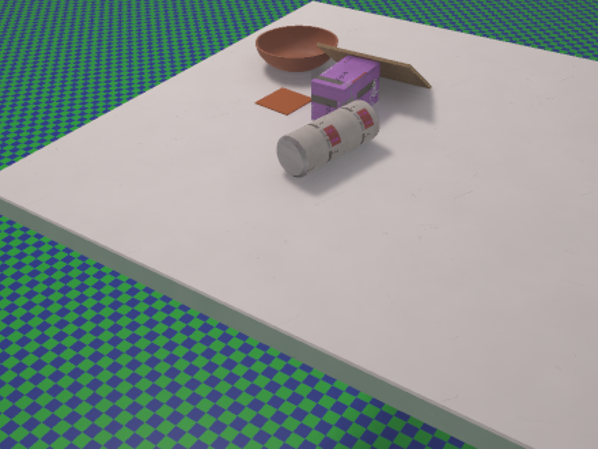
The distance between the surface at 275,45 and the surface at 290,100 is 163 mm.
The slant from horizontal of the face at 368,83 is 90°.
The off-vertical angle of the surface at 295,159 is 1°.
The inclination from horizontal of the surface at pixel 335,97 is 90°.
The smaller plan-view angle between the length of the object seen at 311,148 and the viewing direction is 47°.
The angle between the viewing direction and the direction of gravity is 54°.
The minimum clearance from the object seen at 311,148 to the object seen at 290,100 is 91 mm.
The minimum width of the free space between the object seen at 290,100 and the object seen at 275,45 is 35 mm.
